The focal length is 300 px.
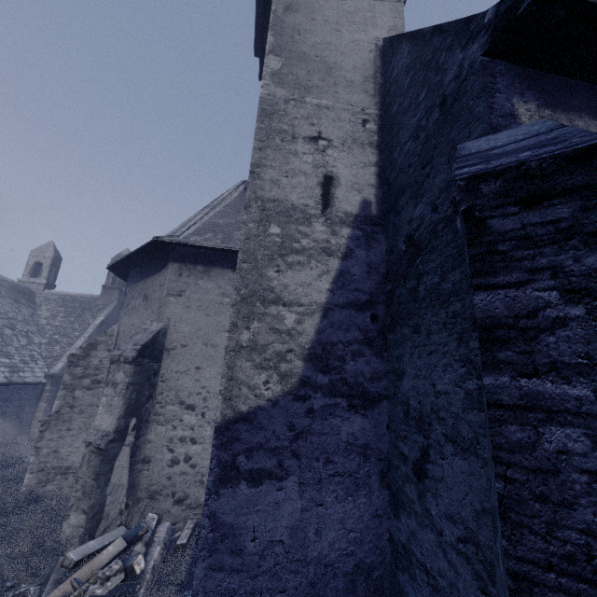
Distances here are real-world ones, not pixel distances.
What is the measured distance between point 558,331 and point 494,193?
2.58 feet

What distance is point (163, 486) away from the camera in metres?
7.27

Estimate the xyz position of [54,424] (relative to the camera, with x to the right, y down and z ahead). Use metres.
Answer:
(-7.17, 3.72, 8.77)

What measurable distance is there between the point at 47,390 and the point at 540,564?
20.1 m

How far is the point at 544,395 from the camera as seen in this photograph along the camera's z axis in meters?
1.33

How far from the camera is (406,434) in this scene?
382 cm

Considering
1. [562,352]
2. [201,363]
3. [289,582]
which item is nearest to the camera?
[562,352]

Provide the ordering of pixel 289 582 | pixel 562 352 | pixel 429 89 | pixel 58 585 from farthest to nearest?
pixel 58 585
pixel 429 89
pixel 289 582
pixel 562 352

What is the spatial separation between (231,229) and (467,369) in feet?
27.5

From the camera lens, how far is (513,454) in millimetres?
1324

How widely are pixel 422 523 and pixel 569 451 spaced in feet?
9.13

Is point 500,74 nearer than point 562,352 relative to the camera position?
No

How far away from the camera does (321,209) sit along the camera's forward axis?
16.9ft

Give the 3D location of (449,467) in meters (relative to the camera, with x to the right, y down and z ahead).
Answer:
(1.49, 1.68, 2.96)

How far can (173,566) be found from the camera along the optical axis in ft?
17.6

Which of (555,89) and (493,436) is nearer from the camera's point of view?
(493,436)

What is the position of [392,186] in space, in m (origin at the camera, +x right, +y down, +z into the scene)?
(1.61, -1.93, 5.13)

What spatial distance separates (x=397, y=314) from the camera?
4.39 metres

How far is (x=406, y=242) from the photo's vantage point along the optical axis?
14.3 feet

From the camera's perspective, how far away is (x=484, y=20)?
315cm

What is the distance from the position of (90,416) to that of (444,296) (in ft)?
34.7

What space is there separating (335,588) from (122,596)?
3357mm
